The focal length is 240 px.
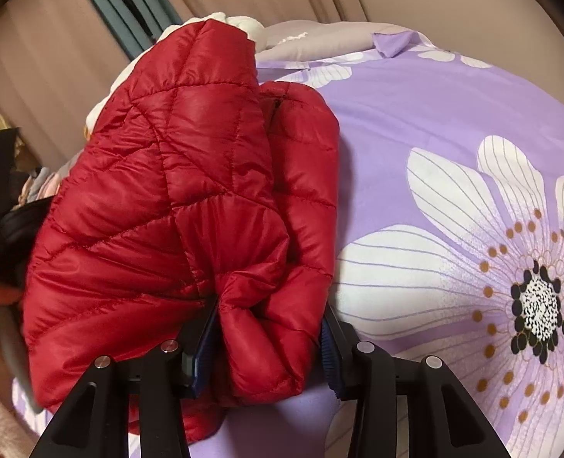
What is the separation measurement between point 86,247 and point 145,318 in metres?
0.040

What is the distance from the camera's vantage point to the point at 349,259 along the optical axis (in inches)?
4.82

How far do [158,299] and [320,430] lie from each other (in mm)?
89

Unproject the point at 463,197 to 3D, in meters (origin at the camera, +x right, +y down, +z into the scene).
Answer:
(0.111, -0.021, 0.113)

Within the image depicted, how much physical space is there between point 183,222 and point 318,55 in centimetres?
47.8

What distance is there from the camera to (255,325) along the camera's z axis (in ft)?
0.283

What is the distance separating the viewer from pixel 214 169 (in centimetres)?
9.3

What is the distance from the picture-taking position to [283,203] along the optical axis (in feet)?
0.384

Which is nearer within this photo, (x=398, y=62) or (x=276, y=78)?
(x=398, y=62)

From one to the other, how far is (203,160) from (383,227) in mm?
100

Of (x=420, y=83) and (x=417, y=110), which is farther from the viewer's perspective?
(x=420, y=83)

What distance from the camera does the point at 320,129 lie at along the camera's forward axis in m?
0.133

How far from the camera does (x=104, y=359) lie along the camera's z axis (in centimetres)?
5.6

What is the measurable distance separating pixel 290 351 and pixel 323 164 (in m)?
0.095

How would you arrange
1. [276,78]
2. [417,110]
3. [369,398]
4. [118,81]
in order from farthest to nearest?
[118,81] → [276,78] → [417,110] → [369,398]

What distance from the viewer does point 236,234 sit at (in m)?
0.094

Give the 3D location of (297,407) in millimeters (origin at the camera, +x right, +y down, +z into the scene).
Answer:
(8, 79, 83)

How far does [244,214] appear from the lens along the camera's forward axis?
3.73 inches

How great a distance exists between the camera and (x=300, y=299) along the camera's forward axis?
95 millimetres

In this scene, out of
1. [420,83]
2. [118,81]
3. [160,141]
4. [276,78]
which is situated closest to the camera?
[160,141]

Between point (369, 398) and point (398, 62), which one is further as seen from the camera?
point (398, 62)

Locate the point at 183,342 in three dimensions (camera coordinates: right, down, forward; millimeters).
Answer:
(-35, 41, 73)
